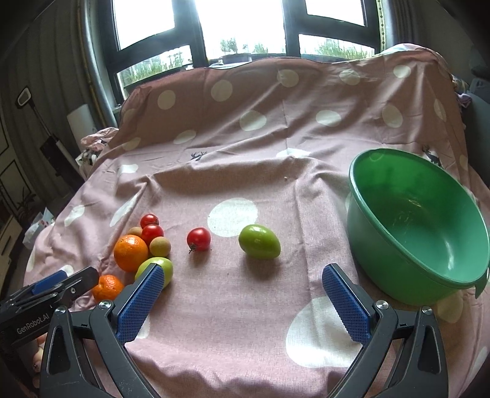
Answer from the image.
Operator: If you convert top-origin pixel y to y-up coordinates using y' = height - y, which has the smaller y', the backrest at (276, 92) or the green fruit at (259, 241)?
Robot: The green fruit
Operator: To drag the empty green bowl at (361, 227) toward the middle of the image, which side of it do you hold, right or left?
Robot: Left
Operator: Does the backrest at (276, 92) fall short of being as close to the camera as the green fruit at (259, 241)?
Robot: Yes
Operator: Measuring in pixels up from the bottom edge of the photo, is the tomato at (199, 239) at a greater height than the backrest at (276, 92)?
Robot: No
